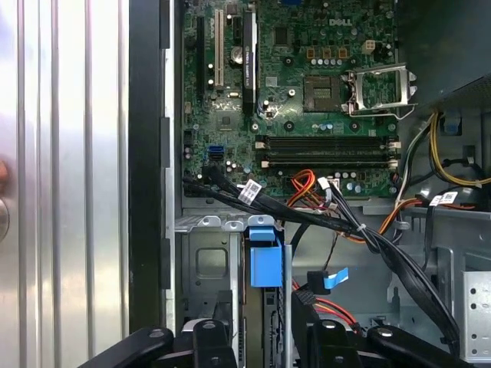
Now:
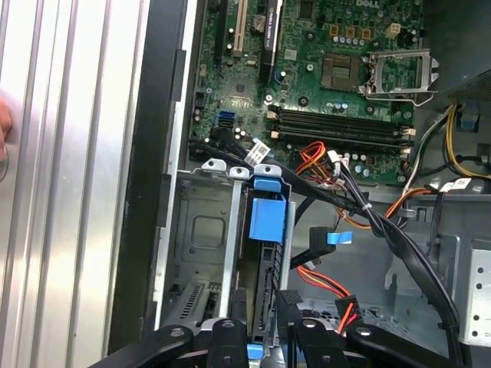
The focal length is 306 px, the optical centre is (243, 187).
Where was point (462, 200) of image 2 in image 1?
[451, 215]
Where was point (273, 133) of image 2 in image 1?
[263, 163]
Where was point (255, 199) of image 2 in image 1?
[252, 249]
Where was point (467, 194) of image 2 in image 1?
[455, 209]
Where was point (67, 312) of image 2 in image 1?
[85, 356]
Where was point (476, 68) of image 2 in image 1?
[451, 84]
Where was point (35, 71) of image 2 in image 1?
[24, 126]
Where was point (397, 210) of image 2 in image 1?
[391, 223]
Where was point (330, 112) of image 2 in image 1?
[316, 133]
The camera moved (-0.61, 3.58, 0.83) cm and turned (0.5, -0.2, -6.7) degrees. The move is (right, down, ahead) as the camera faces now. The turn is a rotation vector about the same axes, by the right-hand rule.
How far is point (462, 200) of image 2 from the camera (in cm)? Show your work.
Match in image 1: (451, 215)
Lens distortion: small
Corrected for the turn = (451, 215) rotated by (-0.5, 0.2, 6.7) degrees = (448, 242)
Parallax in y = 242 - 200 = 42 px
Pixels from centre = 242 - 187 = 55 px
Depth = (focal length · move down - pixels from centre · move ahead) / parallax = (306 · 3.58 - 55 · 0.83) / 42 = (1095.48 - 45.65) / 42 = 1049.83 / 42 = 25.0 cm
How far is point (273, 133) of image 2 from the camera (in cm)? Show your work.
Match in image 1: (263, 163)
Lens distortion: small
Corrected for the turn = (263, 163) rotated by (-0.5, 0.2, 6.7) degrees = (267, 168)
Parallax in y = 168 - 133 = 35 px
Pixels from centre = 168 - 187 = -19 px
Depth = (focal length · move down - pixels from centre · move ahead) / parallax = (306 · 3.58 - (-19) · 0.83) / 35 = (1095.48 - (-15.77)) / 35 = 1111.25 / 35 = 31.8 cm
